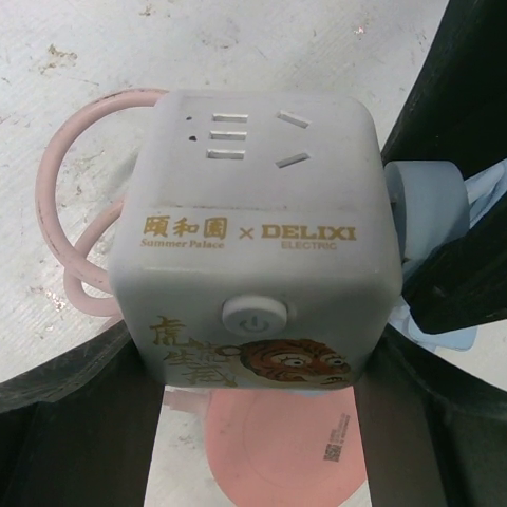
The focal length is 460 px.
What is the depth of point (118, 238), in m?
0.085
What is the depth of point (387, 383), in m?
0.093
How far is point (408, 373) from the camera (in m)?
0.086
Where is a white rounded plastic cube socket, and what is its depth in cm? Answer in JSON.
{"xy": [257, 271], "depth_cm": 8.1}
